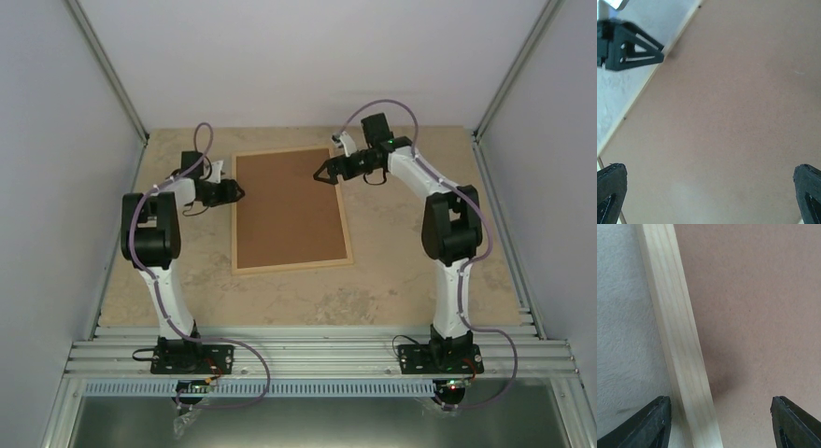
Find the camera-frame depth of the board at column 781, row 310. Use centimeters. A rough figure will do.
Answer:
14
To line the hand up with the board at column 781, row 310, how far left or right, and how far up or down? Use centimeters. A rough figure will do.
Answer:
right 5; up 3
